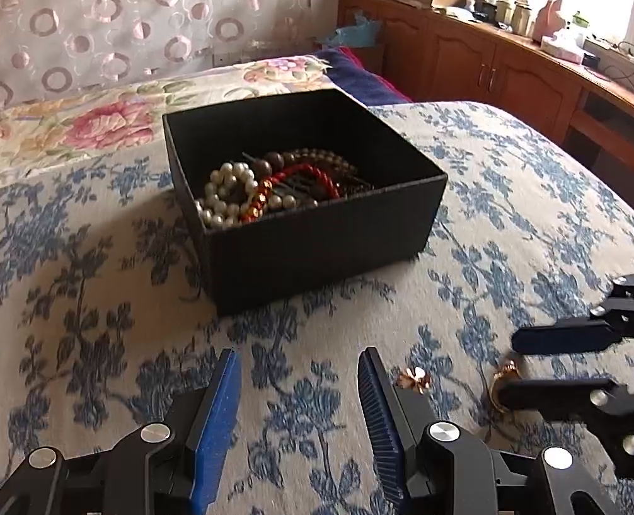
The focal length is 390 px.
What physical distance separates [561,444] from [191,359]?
185 mm

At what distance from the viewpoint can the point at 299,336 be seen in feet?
0.60

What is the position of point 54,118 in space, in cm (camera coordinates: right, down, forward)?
(-82.1, -44.2, 95.9)

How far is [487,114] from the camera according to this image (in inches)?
16.40

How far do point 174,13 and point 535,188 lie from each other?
1.95 m

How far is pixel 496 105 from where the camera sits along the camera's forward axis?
52.20 inches

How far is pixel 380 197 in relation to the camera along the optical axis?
0.581 ft

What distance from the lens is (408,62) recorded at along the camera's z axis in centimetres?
164.7

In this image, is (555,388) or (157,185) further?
(157,185)

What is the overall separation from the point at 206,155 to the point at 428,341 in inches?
7.17

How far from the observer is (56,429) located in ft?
0.43

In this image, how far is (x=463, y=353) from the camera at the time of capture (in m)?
0.18

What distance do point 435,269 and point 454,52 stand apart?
154.7 cm

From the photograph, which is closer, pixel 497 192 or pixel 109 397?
pixel 109 397

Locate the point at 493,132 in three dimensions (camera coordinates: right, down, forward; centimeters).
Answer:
(19.5, -13.7, 38.0)

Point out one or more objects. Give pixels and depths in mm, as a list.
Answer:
- bed (51, 337): 166 mm
- box (304, 192): 221 mm

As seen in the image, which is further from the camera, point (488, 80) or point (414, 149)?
point (488, 80)

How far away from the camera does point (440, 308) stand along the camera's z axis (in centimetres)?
20.2
